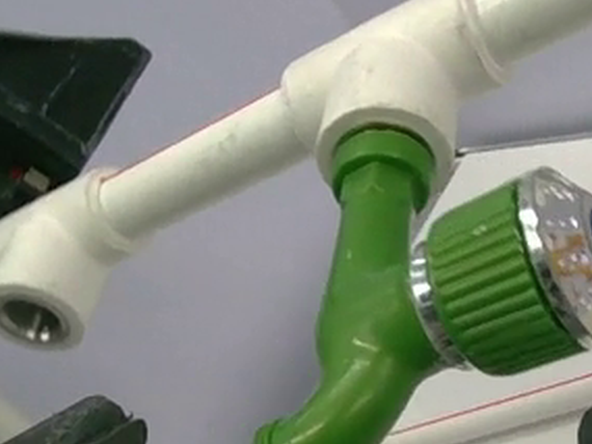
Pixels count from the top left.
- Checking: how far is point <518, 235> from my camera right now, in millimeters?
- About 165 millimeters from the camera.
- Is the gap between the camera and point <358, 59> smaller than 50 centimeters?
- Yes
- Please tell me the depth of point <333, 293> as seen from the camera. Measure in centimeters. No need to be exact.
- It's roughly 21 centimeters from the lens.
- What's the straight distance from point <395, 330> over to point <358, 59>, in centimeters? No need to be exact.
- It's about 9 centimeters.
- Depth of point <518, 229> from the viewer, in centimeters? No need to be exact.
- 17 centimeters.
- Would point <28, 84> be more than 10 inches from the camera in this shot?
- Yes
